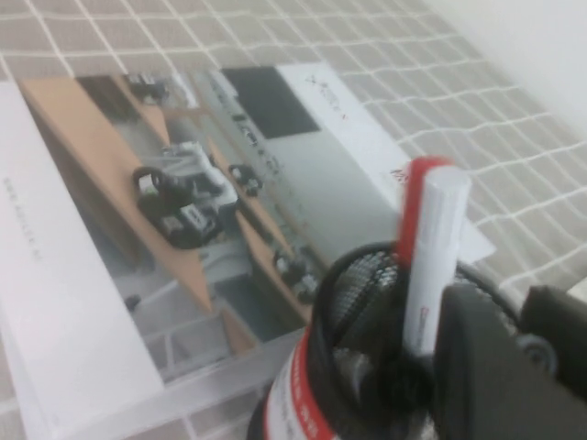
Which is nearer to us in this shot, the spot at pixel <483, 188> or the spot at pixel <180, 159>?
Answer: The closer one is the spot at pixel <180, 159>.
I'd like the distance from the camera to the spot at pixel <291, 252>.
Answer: The camera is 311 mm from the spot at pixel <291, 252>.
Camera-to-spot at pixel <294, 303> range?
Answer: Close to 287 mm.
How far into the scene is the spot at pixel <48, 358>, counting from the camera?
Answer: About 231 mm.
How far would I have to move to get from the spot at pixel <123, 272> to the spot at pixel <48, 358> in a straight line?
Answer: They're about 53 mm apart.
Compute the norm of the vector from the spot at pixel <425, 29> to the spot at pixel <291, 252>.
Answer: I'd say 435 mm.
